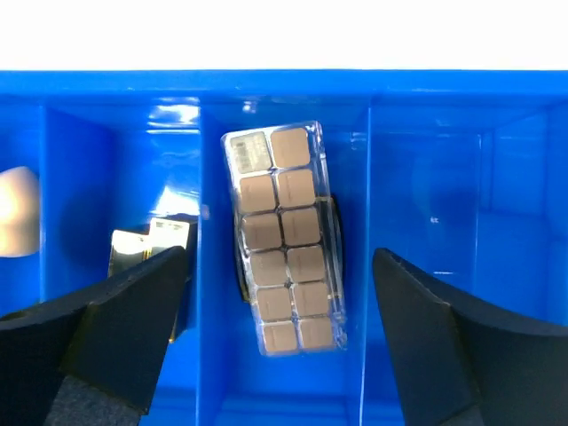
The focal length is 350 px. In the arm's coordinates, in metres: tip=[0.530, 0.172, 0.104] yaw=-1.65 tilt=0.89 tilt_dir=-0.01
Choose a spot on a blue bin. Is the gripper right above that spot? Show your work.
Blue bin: pixel (448, 160)
Spot straight below the gripper: (287, 246)
Error right in the picture ≈ 0.098 m
Error up in the picture ≈ 0.052 m
Picture right, in the arm's axes = (cos(yaw), sin(yaw)) = (cos(-1.65), sin(-1.65)) = (-0.079, -0.997)
Picture up, in the arm's axes = (-sin(yaw), cos(yaw)) = (0.997, -0.079)
Move = error right × picture right + error up × picture up = 0.098 × (-0.079, -0.997) + 0.052 × (0.997, -0.079) = (0.044, -0.102) m
Goal = tip + move = (0.530, 0.172) + (0.044, -0.102) = (0.574, 0.070) m
Distance to move = √(0.044² + (-0.102)²) = 0.111 m
Lined up (within 0.02 m)? 0.111 ≥ 0.02, so no
